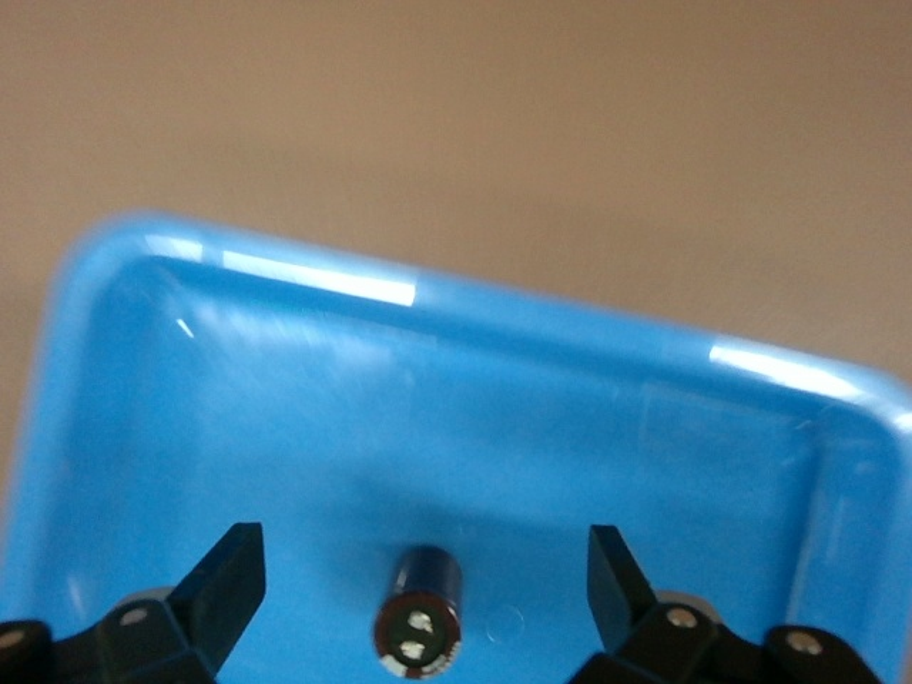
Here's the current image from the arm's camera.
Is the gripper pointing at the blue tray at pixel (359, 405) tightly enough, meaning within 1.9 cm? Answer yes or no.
no

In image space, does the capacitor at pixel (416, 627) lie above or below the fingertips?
below

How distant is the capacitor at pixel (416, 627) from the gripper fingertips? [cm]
2.0

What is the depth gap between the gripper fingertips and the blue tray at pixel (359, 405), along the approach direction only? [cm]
5.9

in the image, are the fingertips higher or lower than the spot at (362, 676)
higher

